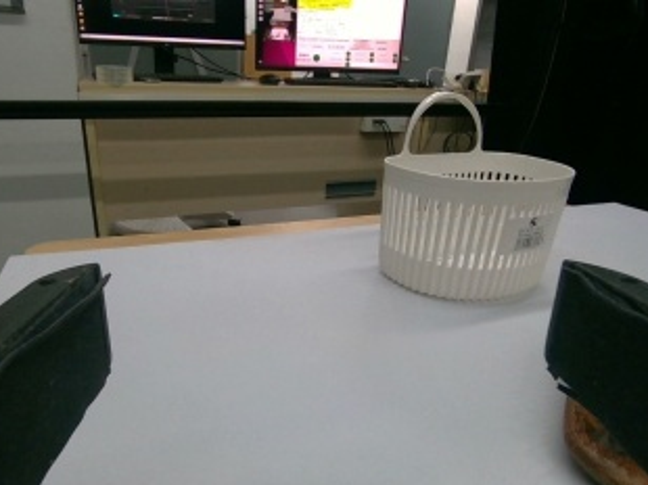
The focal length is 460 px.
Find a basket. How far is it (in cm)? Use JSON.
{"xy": [473, 203], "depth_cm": 32.9}
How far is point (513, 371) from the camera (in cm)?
28.1
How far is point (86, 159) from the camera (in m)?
1.346
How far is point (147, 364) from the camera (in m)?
0.277
